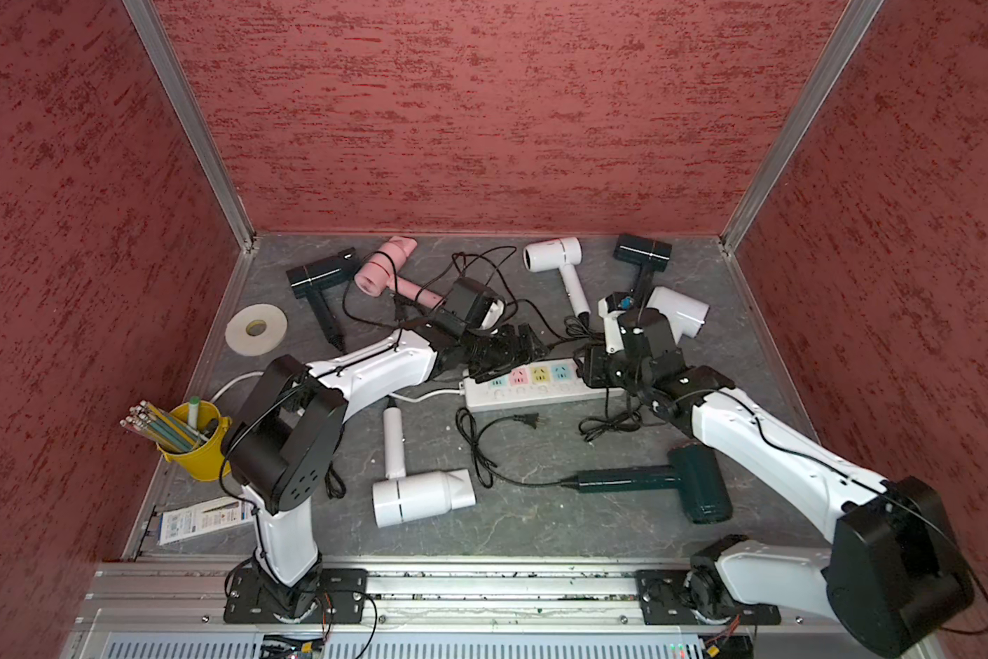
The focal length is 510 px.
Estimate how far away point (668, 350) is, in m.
0.660
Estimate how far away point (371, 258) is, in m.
1.110
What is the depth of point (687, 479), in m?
0.826
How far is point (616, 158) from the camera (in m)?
1.086
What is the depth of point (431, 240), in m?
1.225
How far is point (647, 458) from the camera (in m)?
0.897
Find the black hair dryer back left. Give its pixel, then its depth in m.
(311, 280), 1.074 m
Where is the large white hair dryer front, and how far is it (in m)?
(403, 496), 0.778 m
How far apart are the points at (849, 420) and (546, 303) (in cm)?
57.3
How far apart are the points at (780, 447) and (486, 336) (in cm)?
41.1
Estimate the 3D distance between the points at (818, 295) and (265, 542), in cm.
102.3
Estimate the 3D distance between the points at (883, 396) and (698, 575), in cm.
44.7
